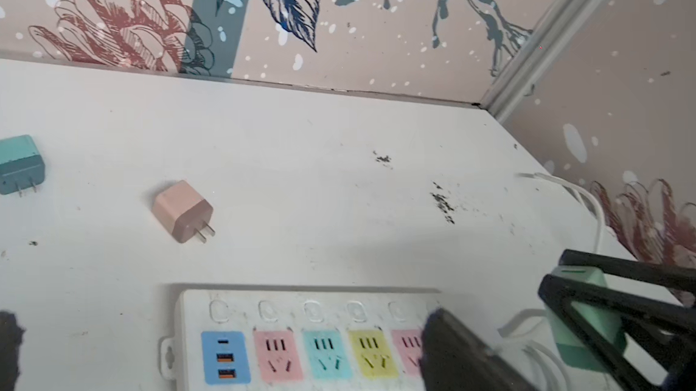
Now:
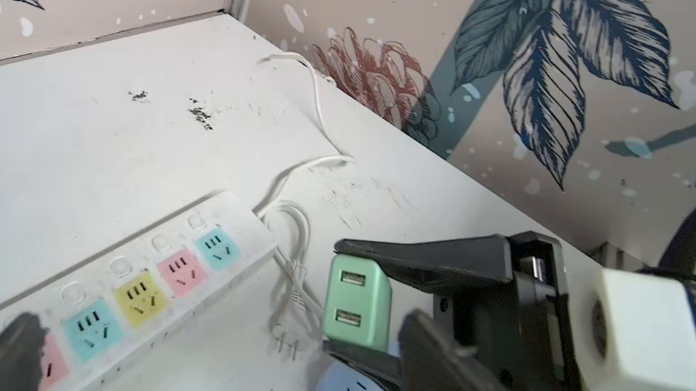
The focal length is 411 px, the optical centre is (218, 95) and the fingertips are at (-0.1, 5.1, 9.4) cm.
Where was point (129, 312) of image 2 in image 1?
[360, 359]
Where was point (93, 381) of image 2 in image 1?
out of view
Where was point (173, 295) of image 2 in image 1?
[404, 369]
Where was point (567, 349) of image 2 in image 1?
out of view
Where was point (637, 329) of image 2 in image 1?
out of view
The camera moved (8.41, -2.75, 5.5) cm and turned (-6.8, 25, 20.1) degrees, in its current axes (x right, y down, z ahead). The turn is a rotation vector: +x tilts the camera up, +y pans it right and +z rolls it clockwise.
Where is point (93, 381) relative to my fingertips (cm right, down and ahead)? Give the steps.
Match in image 1: out of view, so can't triangulate
Depth ≈ 28.3 cm
Right of the camera ≈ -8.6 cm
Down from the camera ≈ 18.5 cm
Offset = (right, down, depth) - fingertips = (-8.6, 18.5, 28.3) - (-0.1, 5.1, 9.4) = (-8.5, 13.4, 18.9) cm
Between the fingers? no
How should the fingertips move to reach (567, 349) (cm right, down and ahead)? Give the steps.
Match in image 1: out of view, so can't triangulate
Depth ≈ 18.0 cm
Right of the camera ≈ 15.3 cm
Down from the camera ≈ 10.4 cm
Offset = (right, down, depth) - fingertips = (15.3, 10.4, 18.0) - (-0.1, 5.1, 9.4) = (15.4, 5.3, 8.6) cm
Between the fingers? no
